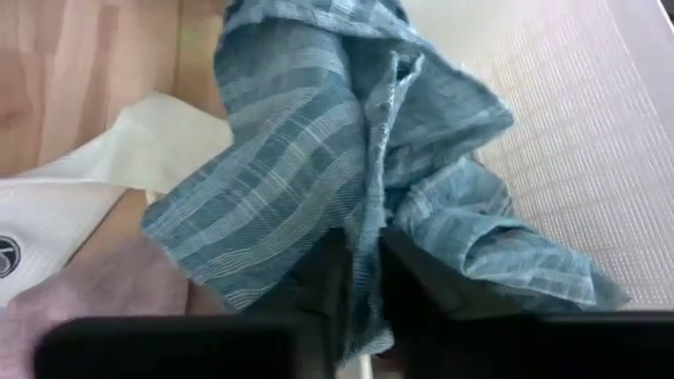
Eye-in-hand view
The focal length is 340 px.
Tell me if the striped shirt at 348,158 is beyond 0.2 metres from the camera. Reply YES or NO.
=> NO.
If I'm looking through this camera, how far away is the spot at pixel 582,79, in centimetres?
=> About 29.9 centimetres.
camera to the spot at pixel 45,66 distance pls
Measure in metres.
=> About 0.298 metres.
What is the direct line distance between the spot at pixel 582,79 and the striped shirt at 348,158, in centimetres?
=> About 30.6 centimetres.
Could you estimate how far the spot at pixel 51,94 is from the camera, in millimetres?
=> About 293 millimetres.
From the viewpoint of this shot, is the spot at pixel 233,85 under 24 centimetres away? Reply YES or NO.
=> YES.
